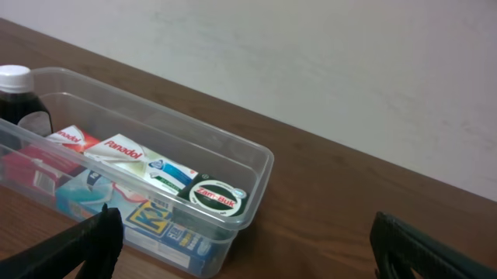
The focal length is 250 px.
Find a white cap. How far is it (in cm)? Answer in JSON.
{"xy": [16, 77], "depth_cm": 26.6}
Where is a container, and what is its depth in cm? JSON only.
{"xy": [87, 104], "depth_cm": 35.0}
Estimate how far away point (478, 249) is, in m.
0.400
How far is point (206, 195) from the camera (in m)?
0.281
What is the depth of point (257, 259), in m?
0.289
